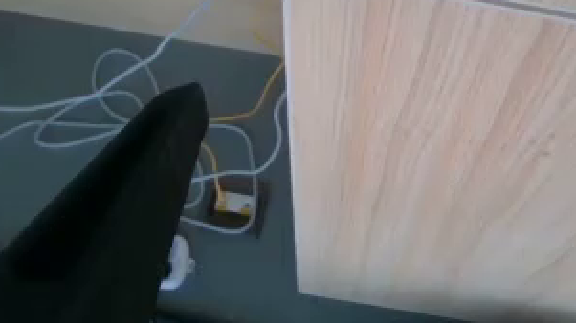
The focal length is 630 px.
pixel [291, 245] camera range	104 cm.
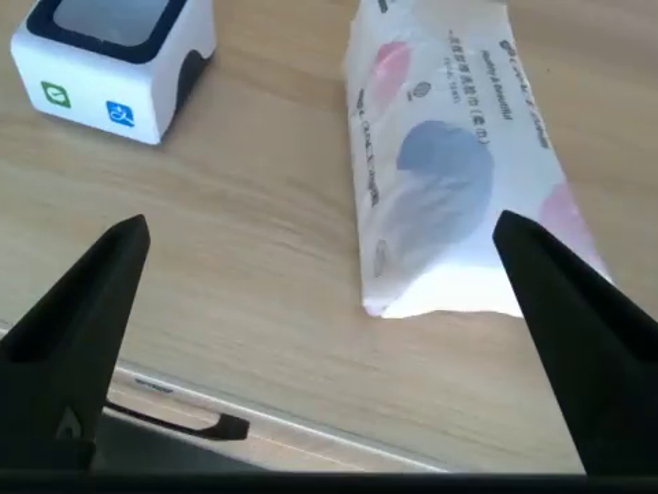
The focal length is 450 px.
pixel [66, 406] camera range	7 cm.
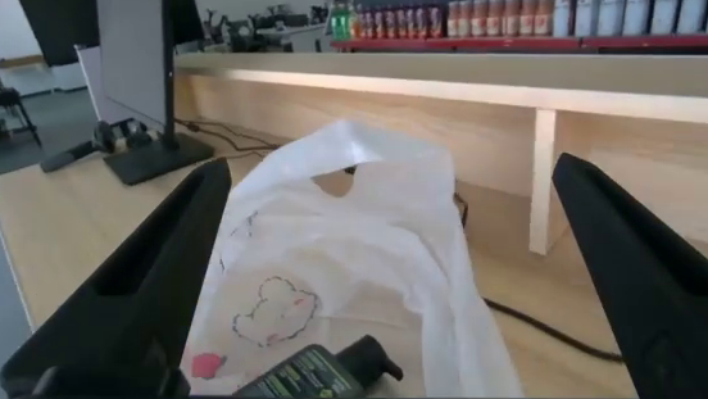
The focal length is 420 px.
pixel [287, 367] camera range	30 cm.
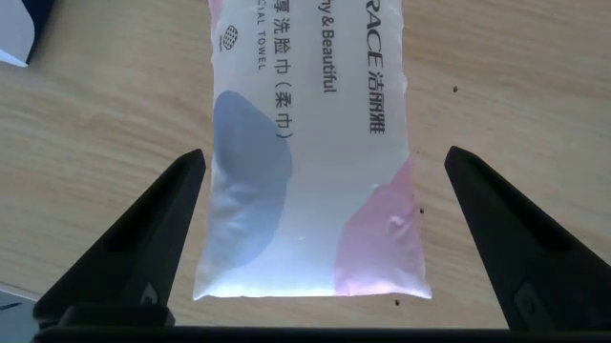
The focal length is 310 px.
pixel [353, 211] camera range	12 cm.
